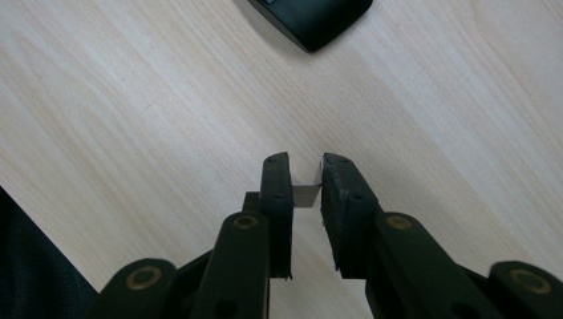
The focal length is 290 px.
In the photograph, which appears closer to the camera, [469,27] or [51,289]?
[469,27]

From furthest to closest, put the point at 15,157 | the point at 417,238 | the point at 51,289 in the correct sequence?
the point at 51,289
the point at 15,157
the point at 417,238

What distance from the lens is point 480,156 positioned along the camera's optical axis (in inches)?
5.55

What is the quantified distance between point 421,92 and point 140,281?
13.9 cm

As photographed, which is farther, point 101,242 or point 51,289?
point 51,289

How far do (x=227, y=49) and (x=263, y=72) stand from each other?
0.021m

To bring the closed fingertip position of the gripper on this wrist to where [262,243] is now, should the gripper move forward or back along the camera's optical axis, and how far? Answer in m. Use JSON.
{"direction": "back", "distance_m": 0.048}

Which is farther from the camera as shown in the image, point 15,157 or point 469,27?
point 15,157

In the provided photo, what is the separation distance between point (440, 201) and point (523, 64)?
0.248 ft

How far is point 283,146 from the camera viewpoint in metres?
0.147

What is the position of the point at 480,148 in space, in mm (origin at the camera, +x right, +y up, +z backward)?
(98, 5, -141)

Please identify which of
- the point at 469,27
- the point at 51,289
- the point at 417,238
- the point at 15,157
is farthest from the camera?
the point at 51,289

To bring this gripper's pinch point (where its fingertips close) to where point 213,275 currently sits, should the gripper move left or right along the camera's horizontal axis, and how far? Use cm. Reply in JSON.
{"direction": "left", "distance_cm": 2.2}

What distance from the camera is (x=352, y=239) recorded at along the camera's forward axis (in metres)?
0.077

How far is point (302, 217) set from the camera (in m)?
0.149

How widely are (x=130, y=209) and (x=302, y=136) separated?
100 mm

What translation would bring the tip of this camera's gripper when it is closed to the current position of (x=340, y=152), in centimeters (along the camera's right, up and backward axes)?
(2.1, 1.0, -3.3)

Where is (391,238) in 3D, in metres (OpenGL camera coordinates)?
(0.025, -0.018, -0.065)

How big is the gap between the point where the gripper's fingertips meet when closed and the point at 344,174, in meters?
0.026

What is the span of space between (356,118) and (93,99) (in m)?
0.137

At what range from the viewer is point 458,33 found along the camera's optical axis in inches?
5.38

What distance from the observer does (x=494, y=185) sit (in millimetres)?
142

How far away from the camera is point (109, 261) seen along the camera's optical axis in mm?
159

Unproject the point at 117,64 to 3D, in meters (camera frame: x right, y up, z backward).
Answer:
(-0.085, 0.049, -0.149)

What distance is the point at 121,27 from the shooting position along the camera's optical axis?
147 millimetres

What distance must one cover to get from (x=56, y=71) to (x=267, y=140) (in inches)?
4.64

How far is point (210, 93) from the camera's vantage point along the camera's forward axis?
5.77 inches
